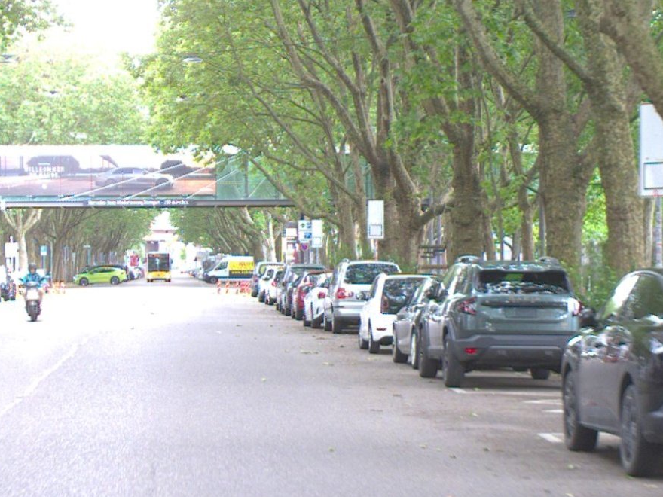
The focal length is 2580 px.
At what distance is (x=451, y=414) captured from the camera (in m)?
27.9

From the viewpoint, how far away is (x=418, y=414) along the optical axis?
1096 inches

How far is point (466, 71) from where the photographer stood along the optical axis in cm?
5667

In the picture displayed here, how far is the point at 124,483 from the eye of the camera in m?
18.9

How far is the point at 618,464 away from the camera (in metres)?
21.3

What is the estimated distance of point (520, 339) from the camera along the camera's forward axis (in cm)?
3275

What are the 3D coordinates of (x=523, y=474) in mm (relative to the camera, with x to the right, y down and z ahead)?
(1522, 1780, 20597)

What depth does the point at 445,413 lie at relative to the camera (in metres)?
28.3

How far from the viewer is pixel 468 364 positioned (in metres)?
33.4

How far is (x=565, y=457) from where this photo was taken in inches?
874
